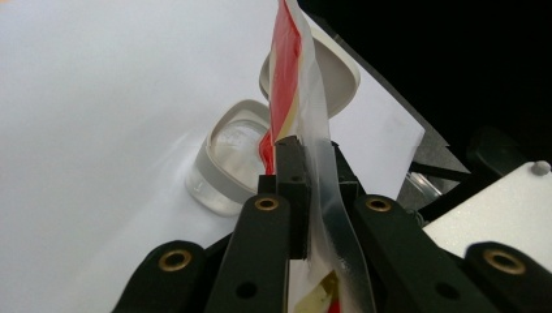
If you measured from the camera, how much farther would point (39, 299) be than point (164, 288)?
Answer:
Roughly 16.7 cm.
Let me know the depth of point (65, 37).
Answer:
Roughly 29.9 cm.
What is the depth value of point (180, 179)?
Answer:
Roughly 30.0 cm.
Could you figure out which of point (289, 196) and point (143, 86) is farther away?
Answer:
Point (143, 86).
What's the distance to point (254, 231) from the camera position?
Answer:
Roughly 6.6 cm.
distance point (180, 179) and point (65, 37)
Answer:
Roughly 19.5 cm.
